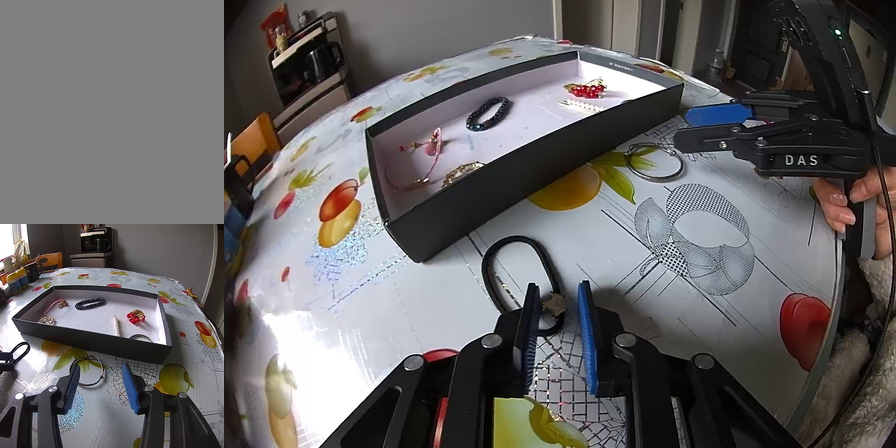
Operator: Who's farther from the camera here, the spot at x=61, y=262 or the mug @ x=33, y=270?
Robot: the spot at x=61, y=262
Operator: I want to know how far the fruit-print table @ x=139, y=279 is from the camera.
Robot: 469 mm
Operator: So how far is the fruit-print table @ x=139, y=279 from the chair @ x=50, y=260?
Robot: 695 mm
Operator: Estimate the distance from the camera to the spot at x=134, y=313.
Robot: 240 mm
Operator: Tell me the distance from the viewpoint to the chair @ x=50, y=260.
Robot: 659 mm
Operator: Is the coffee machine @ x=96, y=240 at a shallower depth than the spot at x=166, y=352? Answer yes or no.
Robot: no
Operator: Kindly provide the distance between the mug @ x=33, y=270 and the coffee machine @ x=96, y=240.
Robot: 898 mm
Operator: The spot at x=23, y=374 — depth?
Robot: 134 mm
